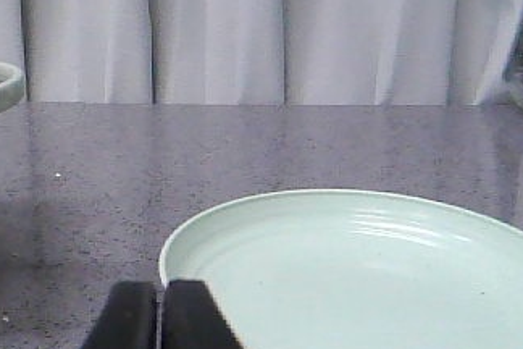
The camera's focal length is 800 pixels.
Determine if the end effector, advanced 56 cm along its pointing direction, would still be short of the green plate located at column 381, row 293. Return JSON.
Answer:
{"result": false}
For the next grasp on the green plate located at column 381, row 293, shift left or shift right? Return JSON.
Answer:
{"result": "right"}
